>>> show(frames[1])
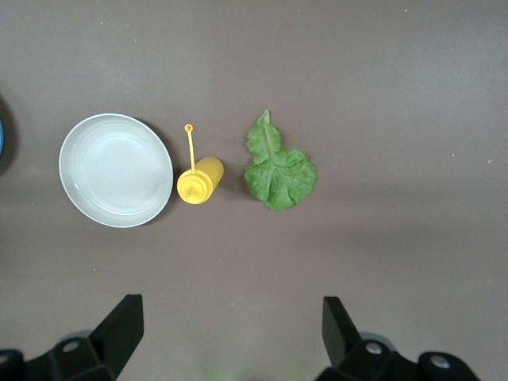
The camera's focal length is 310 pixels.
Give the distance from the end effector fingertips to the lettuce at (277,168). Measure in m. Roughly 0.381 m
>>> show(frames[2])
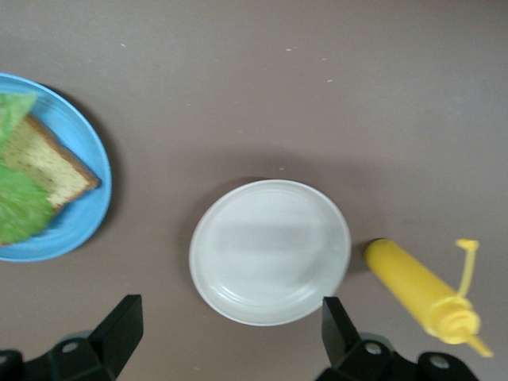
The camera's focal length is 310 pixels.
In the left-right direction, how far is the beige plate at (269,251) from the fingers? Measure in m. Right: 0.030 m
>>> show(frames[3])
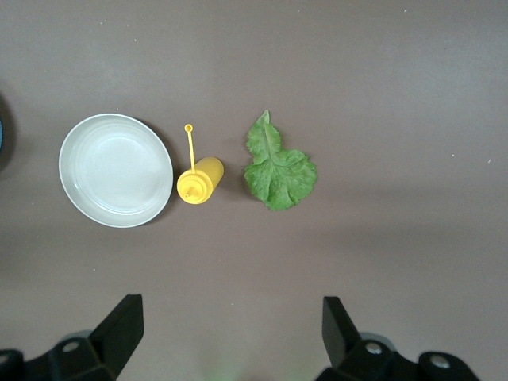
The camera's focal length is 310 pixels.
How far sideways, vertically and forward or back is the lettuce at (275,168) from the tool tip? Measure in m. Right: 0.049 m, up: 0.057 m, forward: 0.375 m
